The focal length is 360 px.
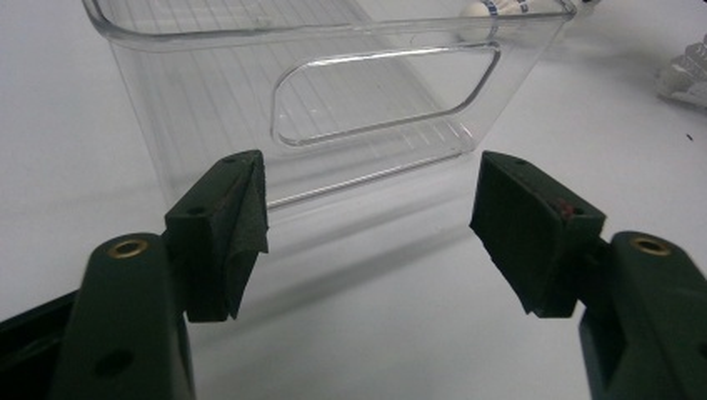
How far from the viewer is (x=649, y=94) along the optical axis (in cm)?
28.8

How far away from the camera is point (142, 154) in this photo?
5.97 inches

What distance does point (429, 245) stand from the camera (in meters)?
0.16

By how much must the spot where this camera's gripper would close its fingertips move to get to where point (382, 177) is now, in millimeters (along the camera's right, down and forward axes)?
(9, -6, 66)

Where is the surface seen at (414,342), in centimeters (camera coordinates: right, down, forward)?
(2.2, 5.2, 13.2)

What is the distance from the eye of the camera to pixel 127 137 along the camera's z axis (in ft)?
0.51

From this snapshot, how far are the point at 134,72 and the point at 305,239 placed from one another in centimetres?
8.6

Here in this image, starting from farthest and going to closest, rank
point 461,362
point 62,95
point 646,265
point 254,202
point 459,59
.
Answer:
point 459,59 > point 62,95 > point 461,362 > point 254,202 > point 646,265

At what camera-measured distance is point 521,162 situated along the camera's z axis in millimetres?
100

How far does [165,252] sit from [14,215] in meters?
0.10

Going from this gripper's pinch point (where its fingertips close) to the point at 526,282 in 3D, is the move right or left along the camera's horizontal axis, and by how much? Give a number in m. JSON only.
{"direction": "right", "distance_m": 0.037}

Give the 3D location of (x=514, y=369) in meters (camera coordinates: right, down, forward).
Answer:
(0.060, 0.064, 0.135)

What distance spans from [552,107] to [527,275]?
0.656ft

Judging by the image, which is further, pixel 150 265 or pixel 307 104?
pixel 307 104

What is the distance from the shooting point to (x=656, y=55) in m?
0.34

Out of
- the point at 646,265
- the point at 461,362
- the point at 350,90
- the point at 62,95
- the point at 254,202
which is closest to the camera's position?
the point at 646,265

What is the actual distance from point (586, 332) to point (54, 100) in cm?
21.0

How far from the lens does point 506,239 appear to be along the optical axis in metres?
0.10

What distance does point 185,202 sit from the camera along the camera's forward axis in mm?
77

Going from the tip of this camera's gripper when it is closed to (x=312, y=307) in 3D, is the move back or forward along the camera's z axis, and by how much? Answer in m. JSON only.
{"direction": "forward", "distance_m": 0.024}

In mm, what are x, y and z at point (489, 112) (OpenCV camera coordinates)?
(68, -44, 181)

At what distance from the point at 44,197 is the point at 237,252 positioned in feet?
0.32

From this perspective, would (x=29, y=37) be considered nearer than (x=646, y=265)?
No

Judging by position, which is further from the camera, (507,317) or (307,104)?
(307,104)

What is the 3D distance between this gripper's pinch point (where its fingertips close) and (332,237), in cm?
4.9

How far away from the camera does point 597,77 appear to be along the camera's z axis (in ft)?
0.93

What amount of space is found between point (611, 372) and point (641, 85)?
12.73 inches
